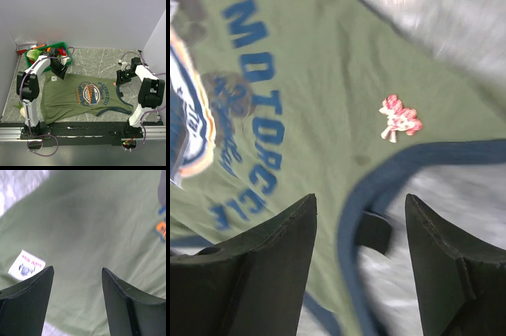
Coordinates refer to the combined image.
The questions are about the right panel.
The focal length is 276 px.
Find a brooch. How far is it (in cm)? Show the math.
Location: (398, 119)
Edge pixels: (386, 98), (402, 131)
Size in the image = √((402 − 386)² + (131 − 98)²) = 37 px
True size ≈ 2.5 cm
Depth = focal length × true size ÷ size in the image = 276 × 2.5 ÷ 37 = 18.6 cm
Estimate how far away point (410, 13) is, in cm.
16.4
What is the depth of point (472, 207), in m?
0.197
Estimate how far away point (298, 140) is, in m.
0.221
